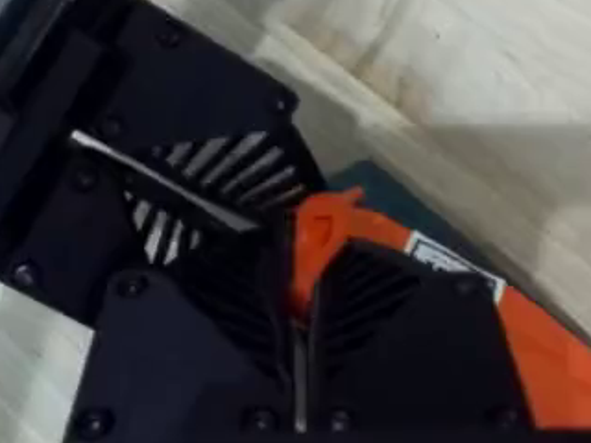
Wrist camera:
Prompt: How far from the camera would you say the spot at x=373, y=309 is?
Response: Roughly 16.2 centimetres from the viewpoint.

Prompt: How far from the camera would you say the spot at x=32, y=96 is?
Response: Roughly 15.2 centimetres from the viewpoint.

Prompt: How far from the camera would you say the spot at x=226, y=425 is?
Response: Roughly 12.7 centimetres from the viewpoint.

Prompt: How far from the camera would you say the spot at x=122, y=401 is?
Response: Roughly 13.2 centimetres from the viewpoint.

Prompt: How far from the camera would you say the spot at x=407, y=360 is?
Response: Roughly 14.0 centimetres from the viewpoint.

